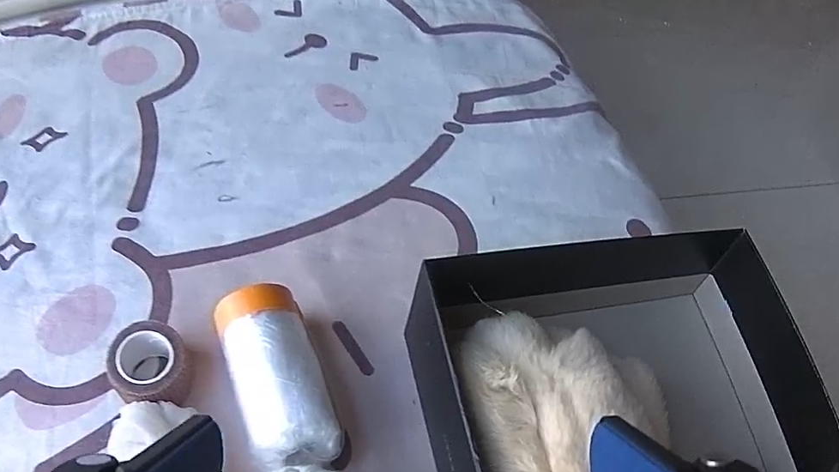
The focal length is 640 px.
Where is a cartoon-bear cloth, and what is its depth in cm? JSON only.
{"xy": [65, 166], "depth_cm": 39.5}
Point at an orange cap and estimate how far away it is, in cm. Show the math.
Location: (256, 302)
Edge pixels: (213, 315), (292, 296)
Span in pixels = sqrt((292 - 213)**2 + (315 - 296)**2) = 81 px
Real span ~ 4.1 cm
Depth = focal length * real span / span in pixels = 640 * 4.1 / 81 = 32.4 cm
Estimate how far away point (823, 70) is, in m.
0.949
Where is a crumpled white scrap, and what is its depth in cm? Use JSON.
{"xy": [142, 423], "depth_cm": 27.0}
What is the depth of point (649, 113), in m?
0.776
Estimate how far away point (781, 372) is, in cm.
31.3
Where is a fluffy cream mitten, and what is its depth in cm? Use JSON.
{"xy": [554, 423], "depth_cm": 25.7}
